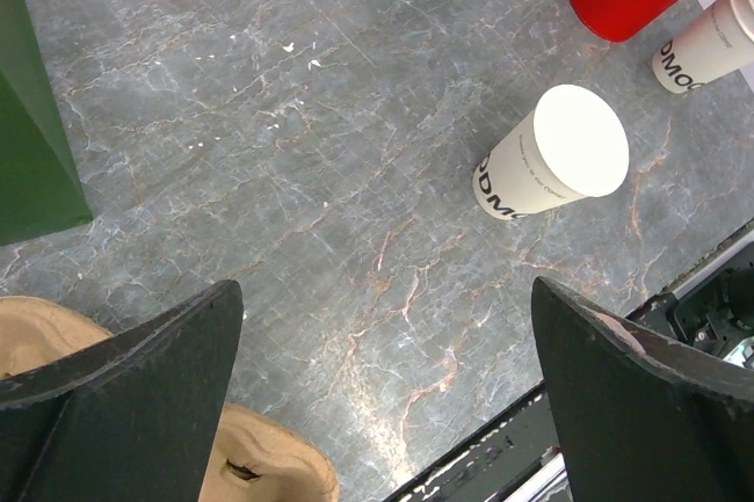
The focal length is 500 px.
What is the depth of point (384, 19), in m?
0.473
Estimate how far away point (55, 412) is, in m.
0.066
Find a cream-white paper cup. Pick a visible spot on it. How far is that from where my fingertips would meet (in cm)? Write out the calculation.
Where the fingertips would meet: at (384, 288), depth ≈ 14.9 cm
Cream-white paper cup: at (558, 160), depth ≈ 35.5 cm
Forward = object depth − fingertip depth = 35.5 − 14.9 = 20.6 cm
Right of the fingertips ≈ 12.1 cm
Down from the fingertips ≈ -6.4 cm
Distance = √(forward² + right² + down²) = √(20.6² + 12.1² + (-6.4)²) = 24.7 cm
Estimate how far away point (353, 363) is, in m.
0.373
